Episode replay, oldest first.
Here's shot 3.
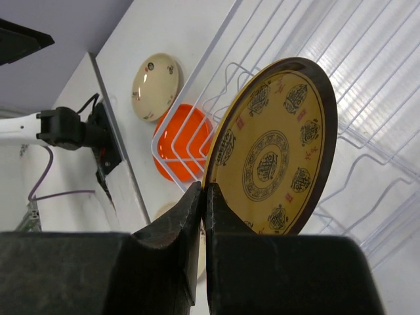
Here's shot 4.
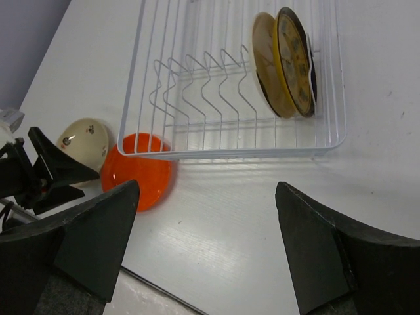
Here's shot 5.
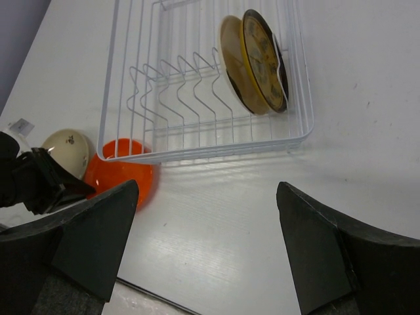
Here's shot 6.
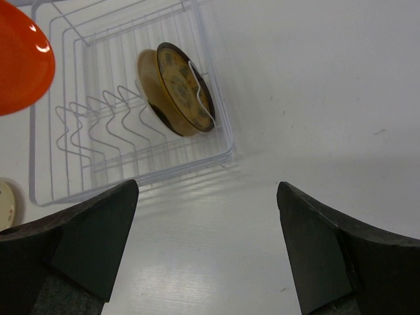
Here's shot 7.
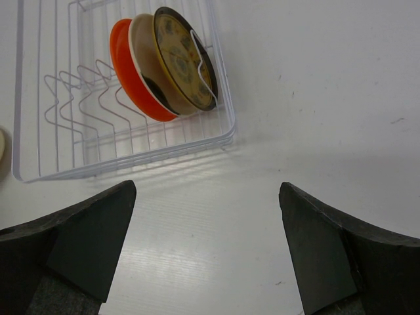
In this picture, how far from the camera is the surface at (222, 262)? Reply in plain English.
The surface at (222, 262) has a depth from the camera of 37 cm.
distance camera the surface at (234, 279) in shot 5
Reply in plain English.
From where the picture was taken, the surface at (234, 279) in shot 5 is about 38 cm away.
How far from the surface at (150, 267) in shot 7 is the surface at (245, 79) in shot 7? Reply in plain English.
The 3D distance between the surface at (245, 79) in shot 7 and the surface at (150, 267) in shot 7 comes to 33 cm.
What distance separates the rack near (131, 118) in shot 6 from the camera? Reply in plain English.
Relative to the camera, the rack near (131, 118) in shot 6 sits at a depth of 50 cm.
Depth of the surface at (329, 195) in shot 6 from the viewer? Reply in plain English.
The range from the camera to the surface at (329, 195) in shot 6 is 39 cm.
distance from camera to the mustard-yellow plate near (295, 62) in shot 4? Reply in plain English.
The range from the camera to the mustard-yellow plate near (295, 62) in shot 4 is 35 cm.
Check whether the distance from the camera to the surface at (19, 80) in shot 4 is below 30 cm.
No
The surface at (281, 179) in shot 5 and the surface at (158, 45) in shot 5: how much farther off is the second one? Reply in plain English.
The distance from the camera to the surface at (158, 45) in shot 5 exceeds that to the surface at (281, 179) in shot 5 by 15 cm.
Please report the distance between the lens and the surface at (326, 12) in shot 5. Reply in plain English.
The surface at (326, 12) in shot 5 appears at a camera distance of 45 cm.
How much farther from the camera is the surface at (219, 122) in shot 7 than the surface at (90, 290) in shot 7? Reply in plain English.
The front-to-back separation from the surface at (90, 290) in shot 7 back to the surface at (219, 122) in shot 7 is 32 cm.
